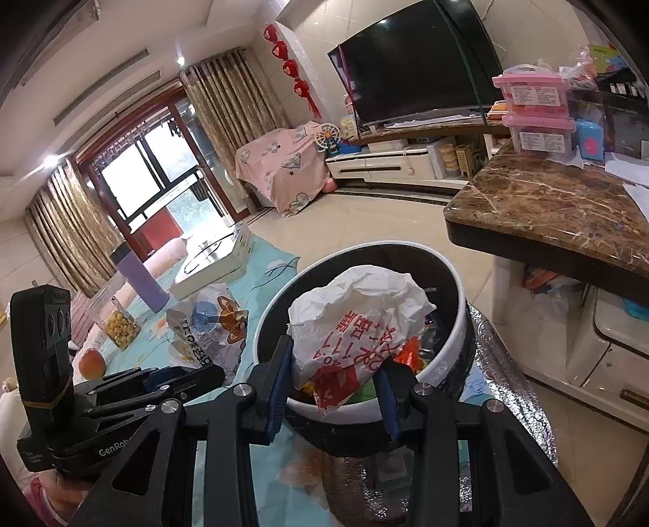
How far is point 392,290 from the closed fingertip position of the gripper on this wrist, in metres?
0.050

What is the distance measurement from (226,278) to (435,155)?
116.1cm

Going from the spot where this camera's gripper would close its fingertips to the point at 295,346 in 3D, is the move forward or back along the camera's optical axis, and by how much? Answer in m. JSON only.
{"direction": "back", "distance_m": 0.030}

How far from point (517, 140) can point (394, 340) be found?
0.588 meters

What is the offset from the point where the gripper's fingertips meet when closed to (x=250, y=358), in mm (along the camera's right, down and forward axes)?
(-81, 46, 108)

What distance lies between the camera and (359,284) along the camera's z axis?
0.338 ft

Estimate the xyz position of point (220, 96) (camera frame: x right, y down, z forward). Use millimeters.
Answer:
(-1137, -1941, 1923)

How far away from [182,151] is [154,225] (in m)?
1.037

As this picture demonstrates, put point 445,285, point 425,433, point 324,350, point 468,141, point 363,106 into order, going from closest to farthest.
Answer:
point 425,433
point 324,350
point 445,285
point 468,141
point 363,106

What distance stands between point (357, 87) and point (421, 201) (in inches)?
38.85

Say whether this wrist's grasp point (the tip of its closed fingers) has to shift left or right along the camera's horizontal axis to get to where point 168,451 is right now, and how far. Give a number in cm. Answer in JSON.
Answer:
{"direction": "left", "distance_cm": 4.4}

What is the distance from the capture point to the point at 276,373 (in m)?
0.086

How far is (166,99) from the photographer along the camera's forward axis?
1722 millimetres

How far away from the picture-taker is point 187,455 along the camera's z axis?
0.176 feet

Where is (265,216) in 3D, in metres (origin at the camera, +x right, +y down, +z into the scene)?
(-0.597, -0.603, 2.289)

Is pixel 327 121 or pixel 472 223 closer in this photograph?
pixel 472 223

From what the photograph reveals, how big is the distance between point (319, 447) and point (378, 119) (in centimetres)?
183.1

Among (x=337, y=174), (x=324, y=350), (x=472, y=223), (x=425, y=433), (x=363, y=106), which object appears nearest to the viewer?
(x=425, y=433)

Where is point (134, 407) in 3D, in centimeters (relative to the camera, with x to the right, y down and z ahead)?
(-9.8, 6.5, 8.4)

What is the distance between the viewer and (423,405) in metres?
0.067

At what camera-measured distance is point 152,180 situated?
96.11 inches

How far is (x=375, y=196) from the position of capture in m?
1.564

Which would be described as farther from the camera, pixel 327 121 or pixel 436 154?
pixel 327 121

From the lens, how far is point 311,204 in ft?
6.439

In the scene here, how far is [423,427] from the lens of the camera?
6.1 cm

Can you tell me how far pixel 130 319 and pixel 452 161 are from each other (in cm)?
144.7

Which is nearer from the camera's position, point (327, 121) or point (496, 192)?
point (496, 192)
